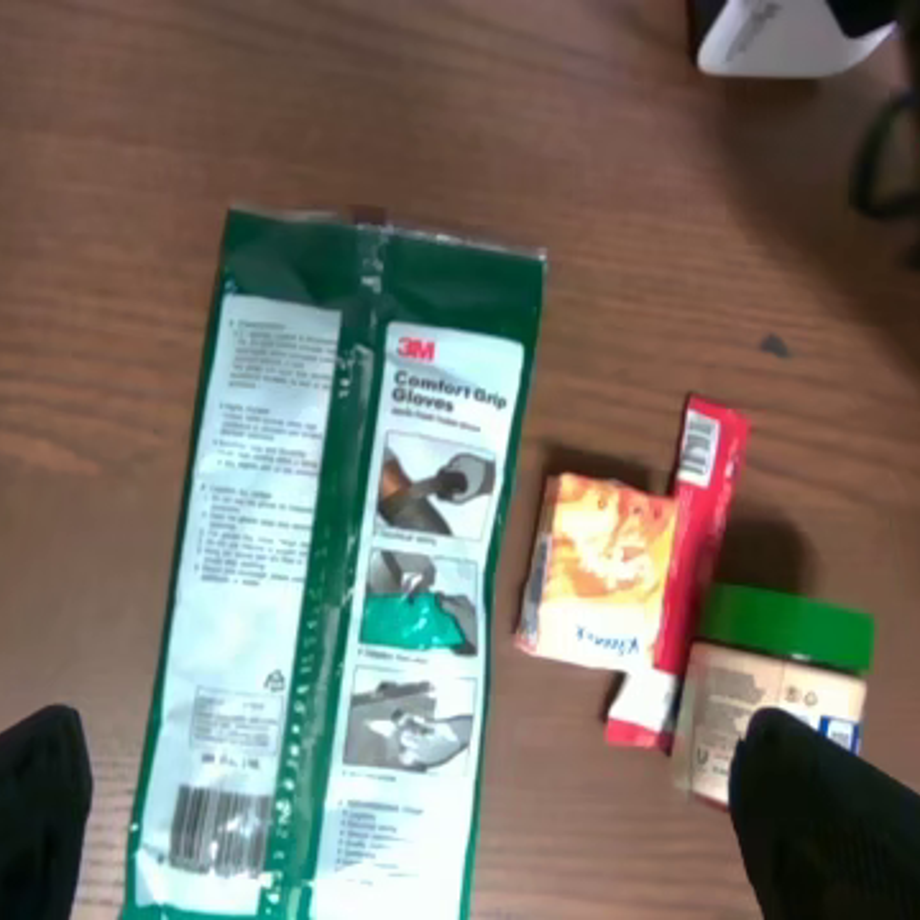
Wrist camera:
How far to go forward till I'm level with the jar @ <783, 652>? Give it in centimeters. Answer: 17.6 cm
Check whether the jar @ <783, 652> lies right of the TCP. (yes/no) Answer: yes
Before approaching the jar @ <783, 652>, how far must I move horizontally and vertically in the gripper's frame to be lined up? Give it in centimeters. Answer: right 14.2 cm, down 12.9 cm
